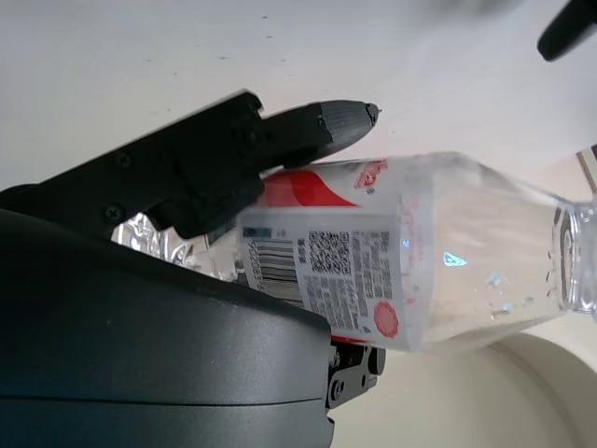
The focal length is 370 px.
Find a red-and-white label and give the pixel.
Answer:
[326, 252]

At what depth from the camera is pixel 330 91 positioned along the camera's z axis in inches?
10.80
